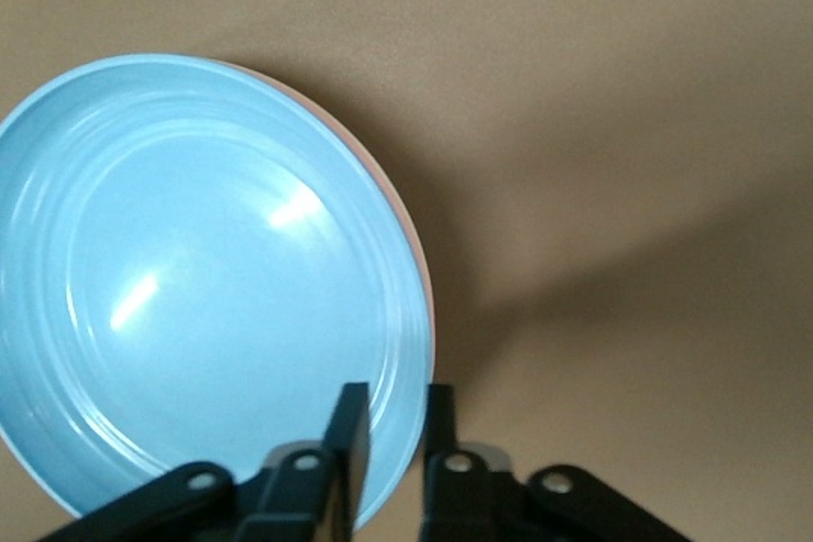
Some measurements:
Operator: left or right of the jaws: the blue plate near (187, 257)
Reply in plain English.
Robot: Left, as far as I can tell.
Operator: How much distance separates the camera from the blue plate near (187, 257), in cm? No need to be exact. Reply in plain English.
Robot: The blue plate near (187, 257) sits about 24 cm away.
Operator: To aim the TCP right at the blue plate near (187, 257), is that up or down in the image? Reply in plain English.
Robot: Up, in its own frame.
